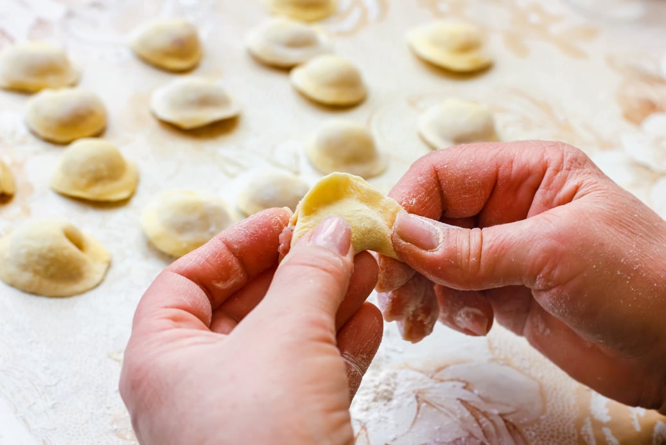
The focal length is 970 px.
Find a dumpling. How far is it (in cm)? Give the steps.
Location: (352, 209)
Edge pixels: (302, 199), (392, 225)
Size in pixels = √((392 - 302)² + (225 - 199)²) = 94 px
Actual size ≈ 3.1 cm
Distance from the camera = focal length · actual size / size in pixels = 970 · 3.1 / 94 = 32.0 cm
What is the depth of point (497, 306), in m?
0.387
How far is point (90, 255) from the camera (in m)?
0.407
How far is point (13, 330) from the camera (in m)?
0.376
